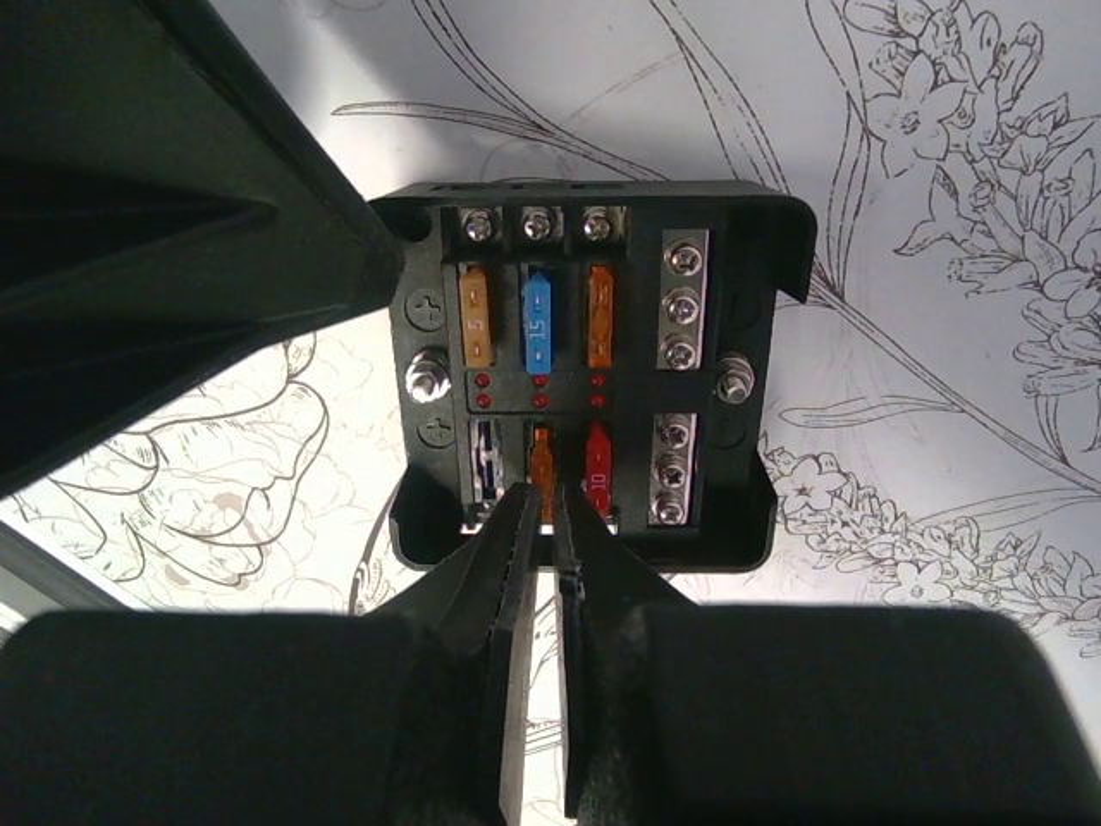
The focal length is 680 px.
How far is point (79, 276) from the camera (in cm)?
7.4
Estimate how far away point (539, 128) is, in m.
0.15
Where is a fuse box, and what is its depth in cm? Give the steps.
Position in the image: (582, 326)
Edge pixels: (398, 376), (764, 376)
Span in the image = 764 - 398 = 366 px
Physical span ≈ 8.3 cm
Depth = focal length * physical span / span in the image = 680 * 8.3 / 366 = 15.4 cm
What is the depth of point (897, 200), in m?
0.15
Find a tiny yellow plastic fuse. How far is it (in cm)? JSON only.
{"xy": [541, 451], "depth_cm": 15.2}
